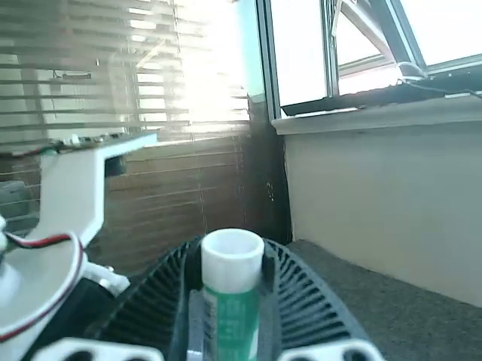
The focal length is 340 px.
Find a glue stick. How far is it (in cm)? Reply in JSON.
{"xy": [236, 331], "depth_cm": 11.4}
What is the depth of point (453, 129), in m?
0.411
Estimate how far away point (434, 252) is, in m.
0.466
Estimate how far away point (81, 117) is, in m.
0.554
